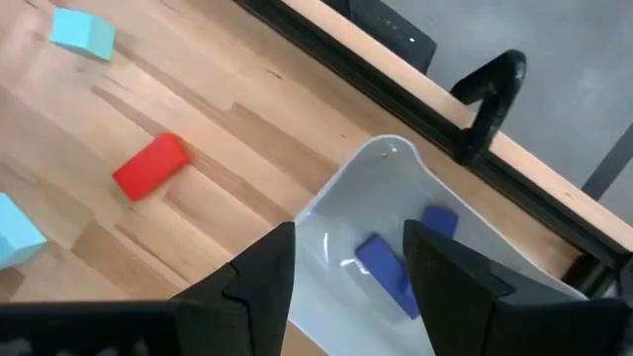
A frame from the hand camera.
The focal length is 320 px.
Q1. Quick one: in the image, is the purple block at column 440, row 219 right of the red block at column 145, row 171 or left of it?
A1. right

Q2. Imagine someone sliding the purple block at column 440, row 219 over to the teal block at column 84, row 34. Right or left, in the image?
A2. left

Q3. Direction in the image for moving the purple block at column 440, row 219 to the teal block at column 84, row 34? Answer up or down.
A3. up

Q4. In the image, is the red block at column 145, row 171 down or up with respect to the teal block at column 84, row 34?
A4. down

